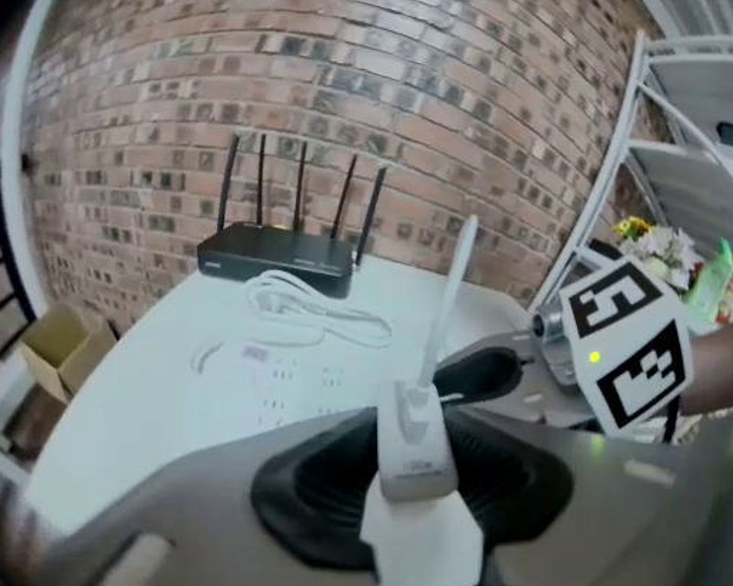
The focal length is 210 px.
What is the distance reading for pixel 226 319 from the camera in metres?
0.243

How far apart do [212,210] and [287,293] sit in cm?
43.3

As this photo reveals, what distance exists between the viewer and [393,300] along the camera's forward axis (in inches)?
15.54

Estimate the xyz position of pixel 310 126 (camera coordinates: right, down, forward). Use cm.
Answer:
(-13.3, -36.7, 41.2)

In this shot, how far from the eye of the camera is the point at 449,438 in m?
0.084

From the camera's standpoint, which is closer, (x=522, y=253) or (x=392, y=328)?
(x=392, y=328)

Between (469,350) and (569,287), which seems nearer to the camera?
(569,287)

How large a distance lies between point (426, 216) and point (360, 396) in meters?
0.463

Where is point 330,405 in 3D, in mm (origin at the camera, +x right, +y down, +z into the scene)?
(-36, 105, 188)

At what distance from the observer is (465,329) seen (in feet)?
1.233

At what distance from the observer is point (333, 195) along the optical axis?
490mm

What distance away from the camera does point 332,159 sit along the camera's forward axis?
0.450 metres

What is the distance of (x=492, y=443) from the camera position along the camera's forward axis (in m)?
0.057

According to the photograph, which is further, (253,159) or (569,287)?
(253,159)

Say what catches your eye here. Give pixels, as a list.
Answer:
- white power strip (292, 378)
- white cable (447, 298)

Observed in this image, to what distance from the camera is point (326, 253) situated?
1.239 ft

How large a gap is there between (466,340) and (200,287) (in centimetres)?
42.6

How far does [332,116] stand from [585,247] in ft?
2.634
